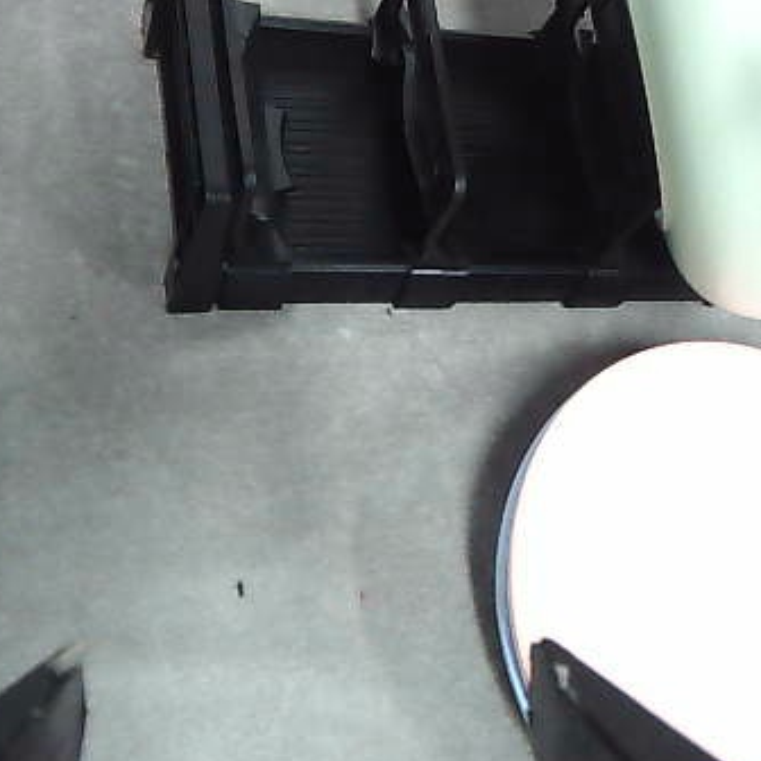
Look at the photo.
<question>How much more forward travel do the fingers need to be level with the pink plate seen at [757, 562]?</question>
<answer>10.0 inches</answer>
<question>To grab the green plate seen at [712, 87], do I steer left or right?</question>
<answer>right</answer>
<question>How far would my fingertips travel in a straight line to get to the rack seen at [315, 132]?</question>
<answer>12.3 inches</answer>
<question>Where's the pink plate seen at [757, 562] relative to the claw, left or right?</question>
<answer>right</answer>
<question>For the tool to point directly at the green plate seen at [712, 87], does it move up or down in the camera picture?</question>
<answer>up</answer>
<question>Checking: how far is the green plate seen at [712, 87] from my camera right now?</question>
<answer>11.0 inches</answer>
